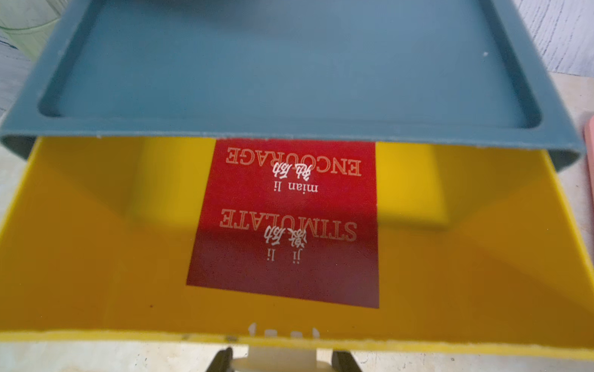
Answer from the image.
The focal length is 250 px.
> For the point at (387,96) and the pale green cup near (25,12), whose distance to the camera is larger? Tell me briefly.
The pale green cup near (25,12), by depth.
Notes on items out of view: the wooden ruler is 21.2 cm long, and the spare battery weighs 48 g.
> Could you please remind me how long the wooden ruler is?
It is 21.2 cm long.
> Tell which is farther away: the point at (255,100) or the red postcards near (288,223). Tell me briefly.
Farther: the red postcards near (288,223)
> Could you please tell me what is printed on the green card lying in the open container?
The card is actually red, and it reads "ENCOURAGE" and "STIMULATE" along with Chinese characters and pinyin.
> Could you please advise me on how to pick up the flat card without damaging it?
Please lift it gently by one edge and avoid bending or creasing it.
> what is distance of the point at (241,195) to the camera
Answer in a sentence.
The depth is 13.6 centimetres.
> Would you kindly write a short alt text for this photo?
A printed card lies upside down inside an open yellow compartment beneath a blue-grey top.
